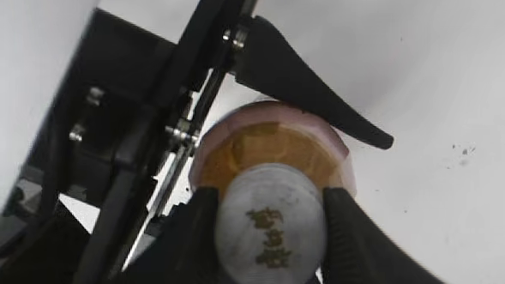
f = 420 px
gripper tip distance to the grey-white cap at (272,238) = 0.021 m
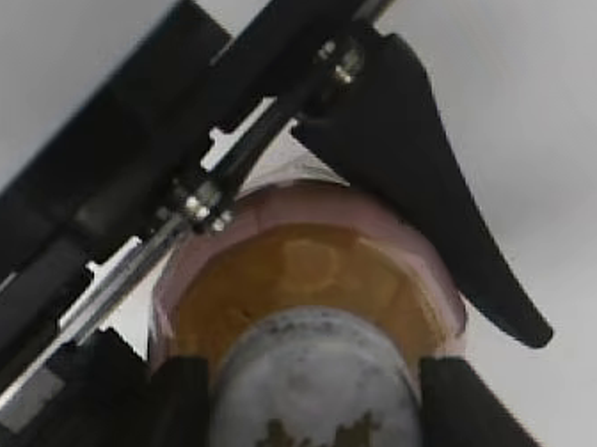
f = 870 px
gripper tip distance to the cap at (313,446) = 0.011 m
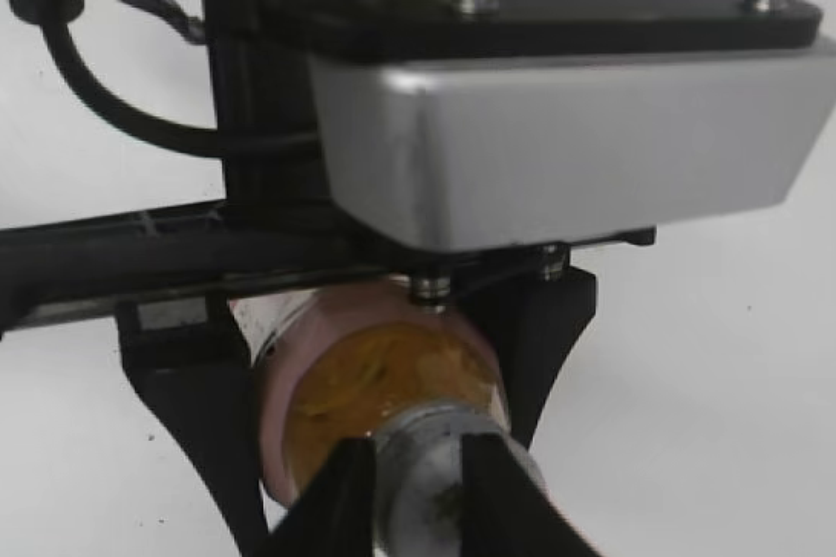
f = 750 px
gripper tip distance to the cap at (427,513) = 0.009 m
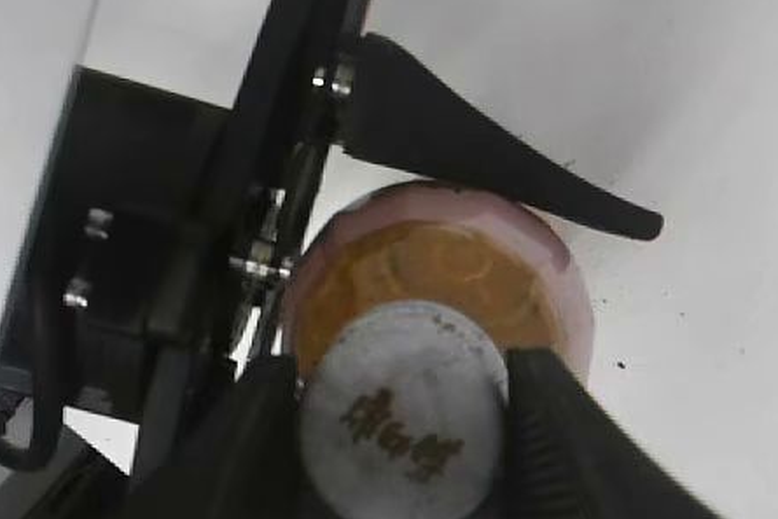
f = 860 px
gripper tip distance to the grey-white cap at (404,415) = 0.011 m
